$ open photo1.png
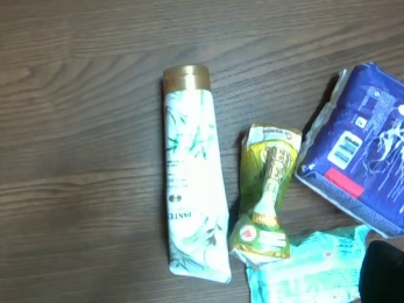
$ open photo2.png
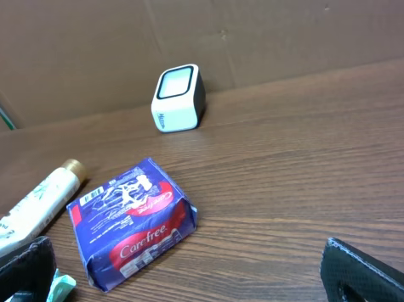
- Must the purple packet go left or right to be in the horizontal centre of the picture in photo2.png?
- Right.
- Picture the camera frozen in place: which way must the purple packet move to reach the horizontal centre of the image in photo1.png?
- Left.
